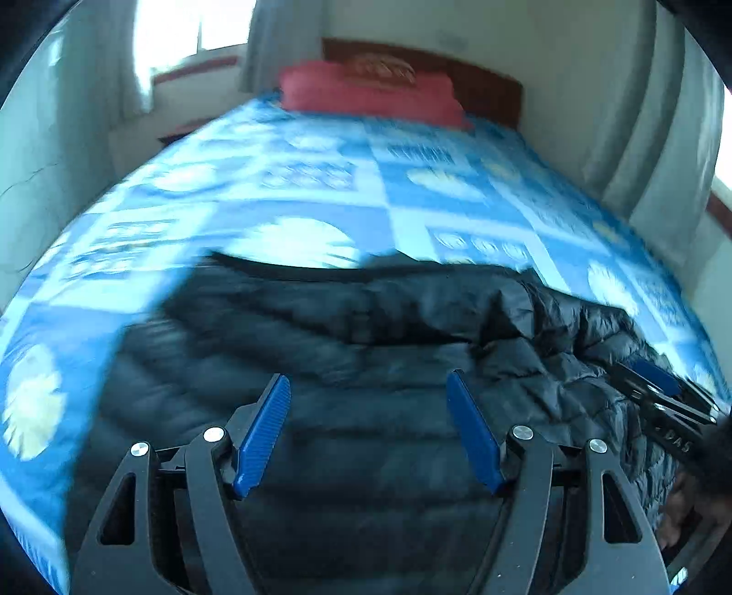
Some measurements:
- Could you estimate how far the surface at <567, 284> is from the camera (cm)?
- about 33.4 cm
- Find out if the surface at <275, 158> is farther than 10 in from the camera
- yes
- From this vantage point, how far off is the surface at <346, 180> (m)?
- about 0.434 m
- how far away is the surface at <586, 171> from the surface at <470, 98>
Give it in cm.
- about 85.2 cm
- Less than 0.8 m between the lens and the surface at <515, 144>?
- no
